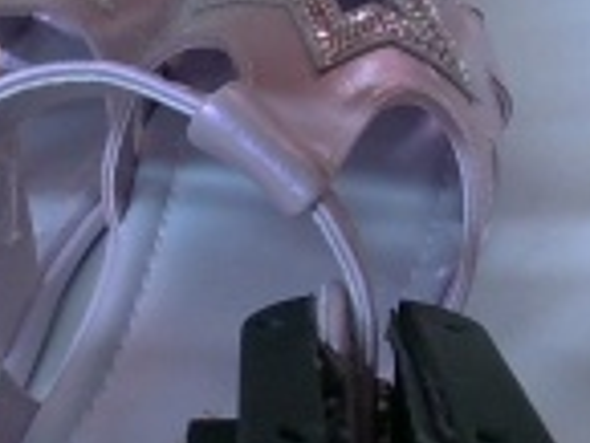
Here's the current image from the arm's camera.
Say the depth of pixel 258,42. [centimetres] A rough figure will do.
13 cm.
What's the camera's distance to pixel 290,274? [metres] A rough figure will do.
0.19 m.
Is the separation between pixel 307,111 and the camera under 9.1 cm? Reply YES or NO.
NO.
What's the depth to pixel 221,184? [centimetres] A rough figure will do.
22 cm.
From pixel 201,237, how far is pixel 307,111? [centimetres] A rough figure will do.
9 cm.
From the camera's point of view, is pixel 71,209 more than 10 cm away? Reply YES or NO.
YES.
